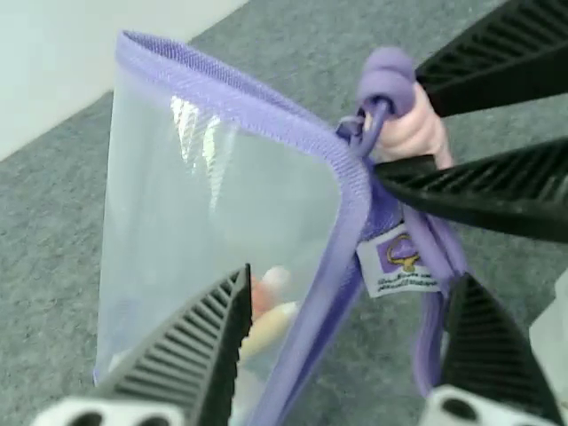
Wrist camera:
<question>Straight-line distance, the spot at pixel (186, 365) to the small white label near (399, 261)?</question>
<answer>0.07 m</answer>
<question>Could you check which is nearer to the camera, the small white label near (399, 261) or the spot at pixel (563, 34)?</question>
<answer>The spot at pixel (563, 34)</answer>
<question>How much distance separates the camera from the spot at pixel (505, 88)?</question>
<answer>0.10 m</answer>
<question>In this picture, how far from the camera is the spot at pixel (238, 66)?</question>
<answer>0.47 m</answer>
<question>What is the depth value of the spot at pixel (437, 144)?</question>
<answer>0.10 m</answer>
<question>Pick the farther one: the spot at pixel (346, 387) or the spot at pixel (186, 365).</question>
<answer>The spot at pixel (346, 387)</answer>
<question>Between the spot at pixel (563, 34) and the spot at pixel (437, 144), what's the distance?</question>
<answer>0.04 m</answer>
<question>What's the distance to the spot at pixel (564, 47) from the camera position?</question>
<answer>0.09 m</answer>
